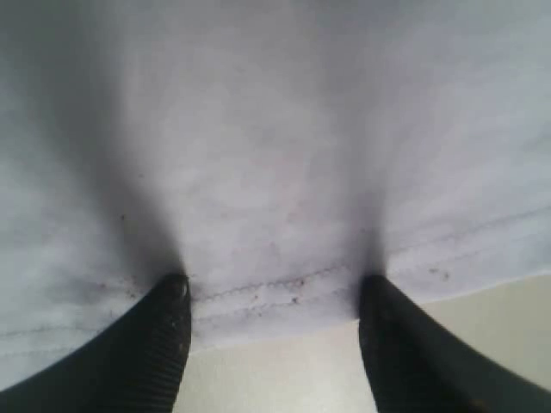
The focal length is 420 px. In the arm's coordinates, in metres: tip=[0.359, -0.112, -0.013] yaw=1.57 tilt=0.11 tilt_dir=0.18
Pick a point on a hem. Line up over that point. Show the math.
Hem: at (258, 300)
Spot straight below the gripper: (272, 302)
Error right in the image ≈ -0.004 m
Error up in the image ≈ 0.000 m
Image right, in the arm's axes = (cos(yaw), sin(yaw)) = (cos(1.57), sin(1.57)) = (0.001, 1.000)
Image up, in the arm's axes = (-sin(yaw), cos(yaw)) = (-1.000, 0.001)
Move = error right * image right + error up * image up = -0.004 * (0.001, 1.000) + 0.000 * (-1.000, 0.001) = (0.000, -0.004) m
Goal = tip + move = (0.359, -0.112) + (0.000, -0.004) = (0.359, -0.116) m
Length of the move = sqrt(0.000^2 + (-0.004)^2) = 0.004 m
Lined up before moving (within 0.02 m)? 0.004 < 0.02, so yes
